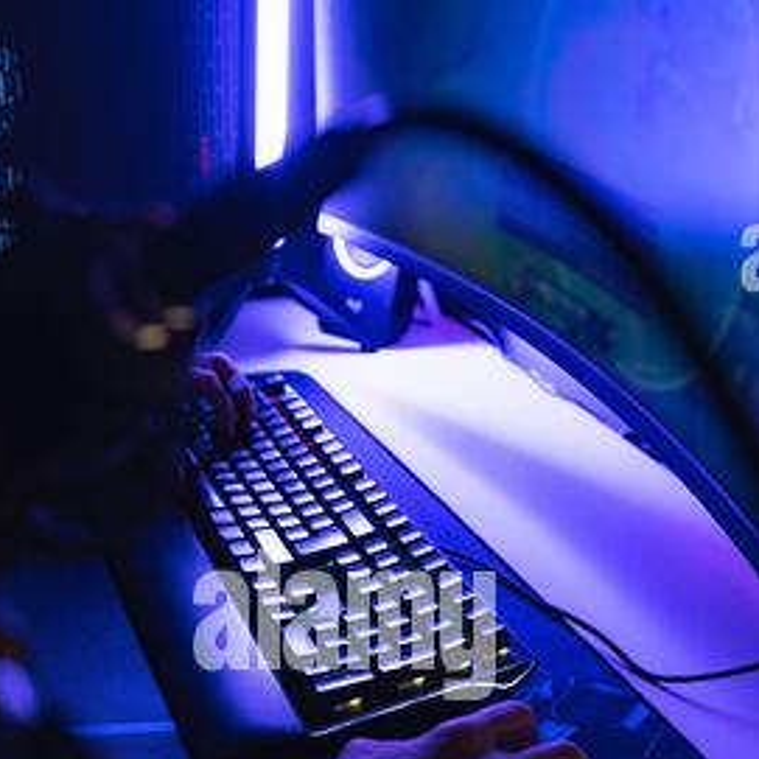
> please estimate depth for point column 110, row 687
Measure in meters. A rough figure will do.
1.4
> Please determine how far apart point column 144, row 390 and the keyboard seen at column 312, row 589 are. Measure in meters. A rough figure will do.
0.8
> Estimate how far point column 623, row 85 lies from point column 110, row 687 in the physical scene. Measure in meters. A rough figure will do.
0.7
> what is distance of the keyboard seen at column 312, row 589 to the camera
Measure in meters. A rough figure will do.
1.5
